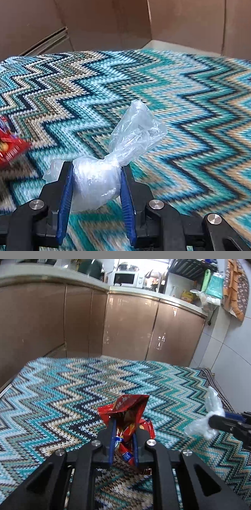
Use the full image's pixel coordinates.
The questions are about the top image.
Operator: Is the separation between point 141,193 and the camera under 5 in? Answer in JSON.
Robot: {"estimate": true}
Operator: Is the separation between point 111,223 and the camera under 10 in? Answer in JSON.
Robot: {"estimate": true}
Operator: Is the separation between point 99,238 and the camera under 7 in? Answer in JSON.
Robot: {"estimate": true}
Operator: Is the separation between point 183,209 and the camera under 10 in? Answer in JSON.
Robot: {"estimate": true}
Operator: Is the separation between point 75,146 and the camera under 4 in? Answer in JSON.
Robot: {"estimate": false}
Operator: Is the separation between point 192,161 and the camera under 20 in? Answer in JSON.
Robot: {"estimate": true}
